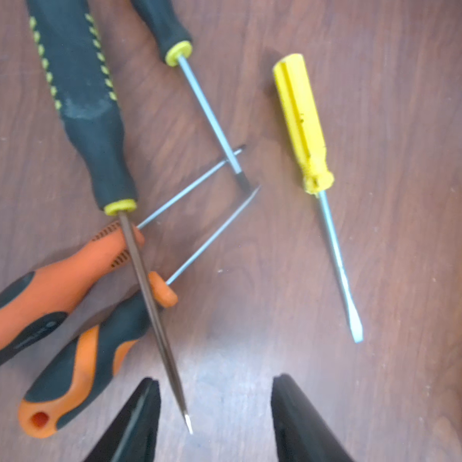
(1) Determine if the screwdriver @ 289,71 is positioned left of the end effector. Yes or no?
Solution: no
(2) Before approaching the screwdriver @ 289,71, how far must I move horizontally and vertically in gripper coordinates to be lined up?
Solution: In the tool frame, pointing the fingers straight at the screwdriver @ 289,71 calls for a shift of 3.7 centimeters right and 9.9 centimeters up.
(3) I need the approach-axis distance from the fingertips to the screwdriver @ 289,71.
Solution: The screwdriver @ 289,71 lies ahead of the gripper tips, along the gripper axis, by 9.3 centimeters.
